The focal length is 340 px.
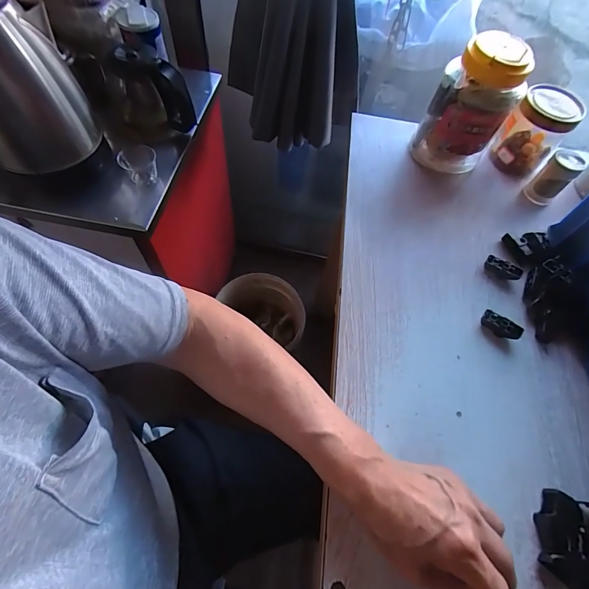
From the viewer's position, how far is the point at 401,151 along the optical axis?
565mm

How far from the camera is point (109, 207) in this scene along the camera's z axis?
614mm

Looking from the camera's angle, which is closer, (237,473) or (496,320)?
(496,320)

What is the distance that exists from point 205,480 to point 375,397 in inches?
11.18

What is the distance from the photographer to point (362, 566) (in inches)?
12.29

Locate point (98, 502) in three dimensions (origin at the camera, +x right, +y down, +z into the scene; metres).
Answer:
(-0.161, 0.170, 0.289)

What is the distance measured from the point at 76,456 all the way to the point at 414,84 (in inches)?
43.84

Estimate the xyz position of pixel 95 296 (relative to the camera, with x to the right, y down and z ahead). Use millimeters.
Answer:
(-152, 1, 267)

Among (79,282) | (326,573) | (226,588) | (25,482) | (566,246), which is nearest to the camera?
(25,482)

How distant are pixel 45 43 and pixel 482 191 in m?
0.65

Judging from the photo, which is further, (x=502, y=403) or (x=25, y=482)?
(x=502, y=403)

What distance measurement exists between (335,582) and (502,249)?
0.45 m

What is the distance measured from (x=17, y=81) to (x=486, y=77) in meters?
0.59

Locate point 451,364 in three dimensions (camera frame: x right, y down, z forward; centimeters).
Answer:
(18.6, 8.2, 40.4)

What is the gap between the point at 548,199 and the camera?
52.6 cm

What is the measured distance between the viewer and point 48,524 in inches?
9.14

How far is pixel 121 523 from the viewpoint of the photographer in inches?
12.54

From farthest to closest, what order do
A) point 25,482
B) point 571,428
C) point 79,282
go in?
point 571,428 > point 79,282 > point 25,482

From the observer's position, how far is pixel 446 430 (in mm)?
368

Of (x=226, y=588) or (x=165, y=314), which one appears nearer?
(x=165, y=314)

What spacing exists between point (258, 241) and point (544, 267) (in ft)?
3.28

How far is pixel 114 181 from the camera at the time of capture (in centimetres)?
58.4

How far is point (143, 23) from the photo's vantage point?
544mm
